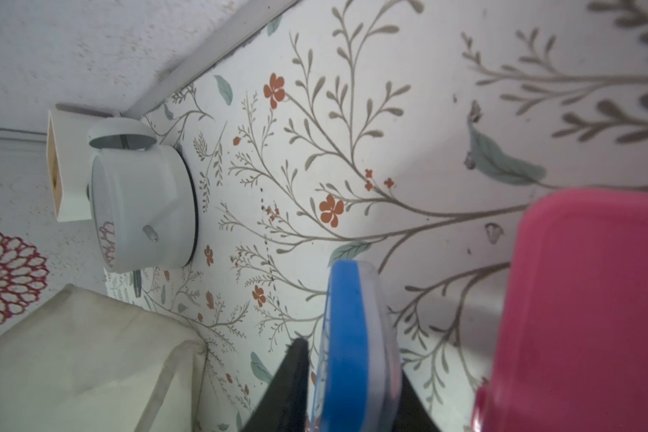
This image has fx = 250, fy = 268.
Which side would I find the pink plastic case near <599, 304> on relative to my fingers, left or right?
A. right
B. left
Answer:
A. right
